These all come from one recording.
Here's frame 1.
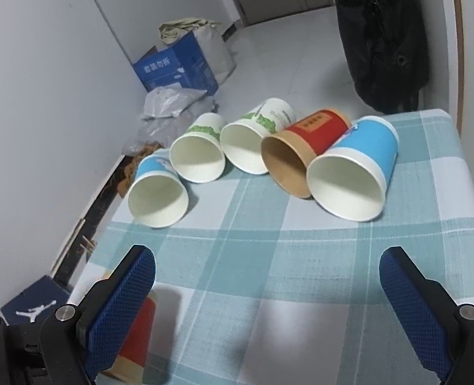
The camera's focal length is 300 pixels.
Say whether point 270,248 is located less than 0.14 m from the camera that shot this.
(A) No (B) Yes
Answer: A
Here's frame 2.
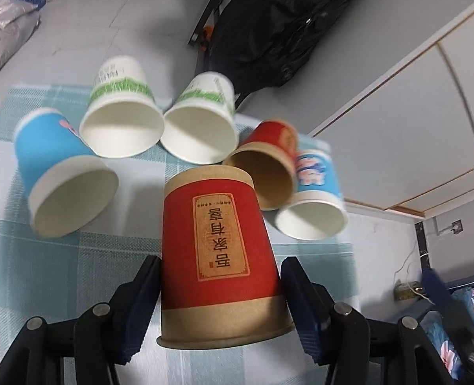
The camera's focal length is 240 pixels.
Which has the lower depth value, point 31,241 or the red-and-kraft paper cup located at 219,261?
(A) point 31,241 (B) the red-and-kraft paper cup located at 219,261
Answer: B
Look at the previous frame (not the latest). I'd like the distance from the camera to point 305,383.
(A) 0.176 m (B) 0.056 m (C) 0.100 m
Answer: A
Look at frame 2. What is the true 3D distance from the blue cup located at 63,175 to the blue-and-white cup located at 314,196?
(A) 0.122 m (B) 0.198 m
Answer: B
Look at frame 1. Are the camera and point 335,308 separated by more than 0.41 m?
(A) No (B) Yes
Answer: A
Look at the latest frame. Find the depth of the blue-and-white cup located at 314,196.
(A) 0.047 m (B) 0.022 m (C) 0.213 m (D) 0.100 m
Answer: C
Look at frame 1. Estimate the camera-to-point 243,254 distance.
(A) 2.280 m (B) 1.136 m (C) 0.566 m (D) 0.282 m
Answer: D
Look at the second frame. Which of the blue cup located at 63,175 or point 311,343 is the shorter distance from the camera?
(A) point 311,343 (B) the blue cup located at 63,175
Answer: A
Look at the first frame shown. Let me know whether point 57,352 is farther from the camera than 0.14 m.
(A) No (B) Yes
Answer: A
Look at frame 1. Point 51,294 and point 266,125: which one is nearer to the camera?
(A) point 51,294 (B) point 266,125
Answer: B
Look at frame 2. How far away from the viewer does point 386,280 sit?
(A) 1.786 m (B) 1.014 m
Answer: B
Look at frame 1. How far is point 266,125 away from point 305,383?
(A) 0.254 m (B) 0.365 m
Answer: A
